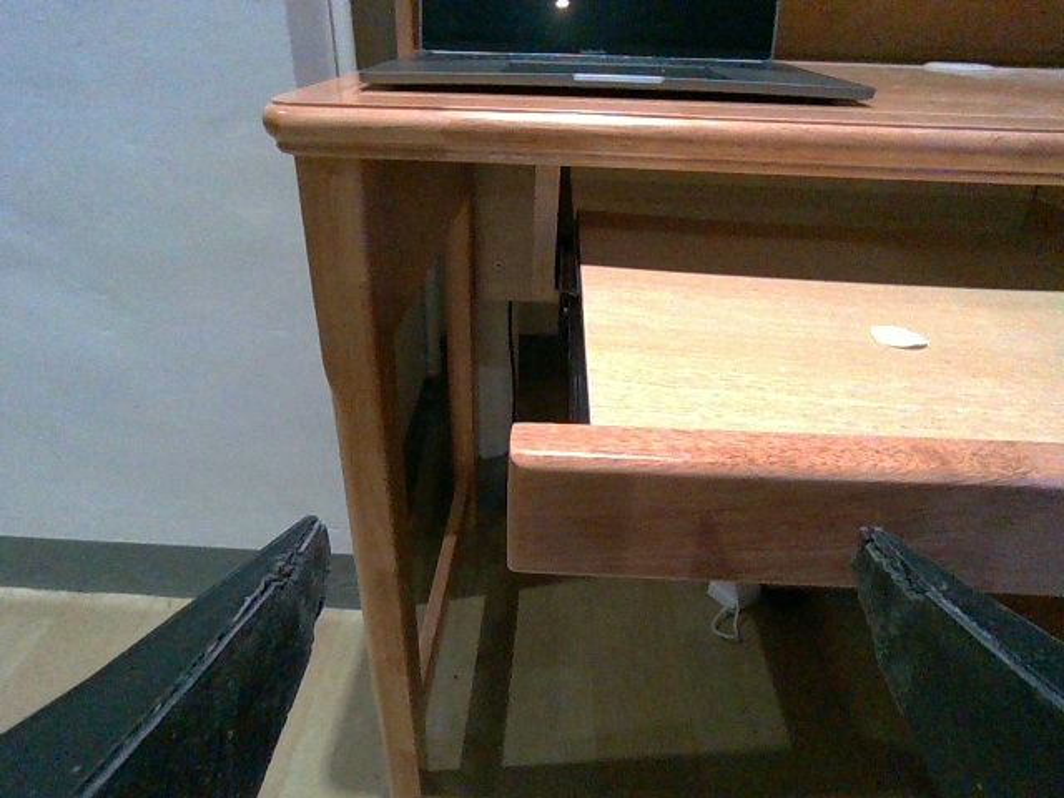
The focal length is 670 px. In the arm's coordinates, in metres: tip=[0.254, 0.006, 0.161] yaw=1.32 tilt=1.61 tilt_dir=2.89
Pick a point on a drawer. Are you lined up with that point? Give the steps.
Drawer: at (662, 494)
Going straight down, the gripper lands at: (567, 774)
Offset right in the image ≈ 0.030 m
Offset up in the image ≈ 0.079 m
Image right, in the arm's axes = (cos(yaw), sin(yaw)) = (cos(1.32), sin(1.32)) = (0.248, 0.969)
Image up, in the arm's axes = (-sin(yaw), cos(yaw)) = (-0.969, 0.248)
Move = offset right * image right + offset up * image up = 0.030 * (0.248, 0.969) + 0.079 * (-0.969, 0.248) = (-0.069, 0.049) m
New position = tip + move = (0.254, 0.006) + (-0.069, 0.049) = (0.185, 0.055) m
Length of the move = sqrt((-0.069)^2 + 0.049^2) = 0.085 m
Lined up (within 0.02 m)? 0.085 >= 0.02, so no
